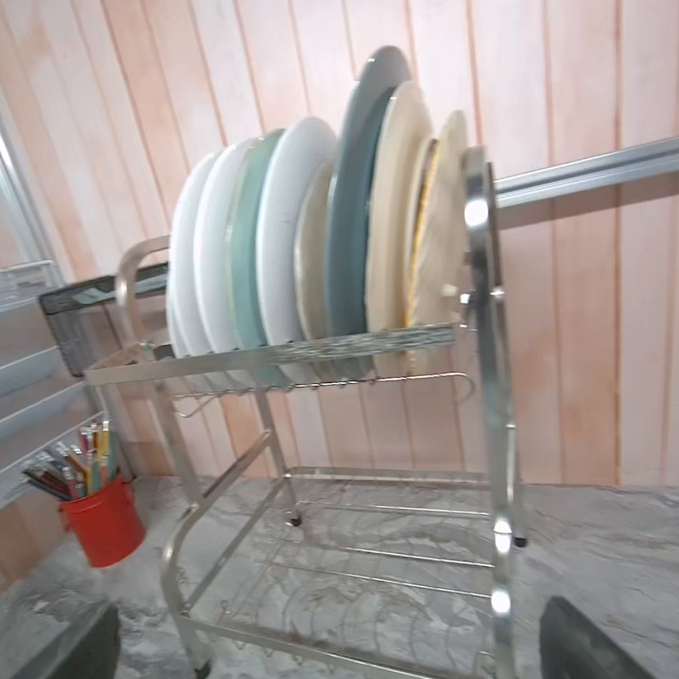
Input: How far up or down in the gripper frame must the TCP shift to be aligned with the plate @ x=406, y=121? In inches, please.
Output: up 4.0 inches
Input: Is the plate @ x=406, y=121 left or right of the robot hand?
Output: right
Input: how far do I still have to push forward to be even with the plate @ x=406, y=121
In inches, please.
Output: 9.6 inches
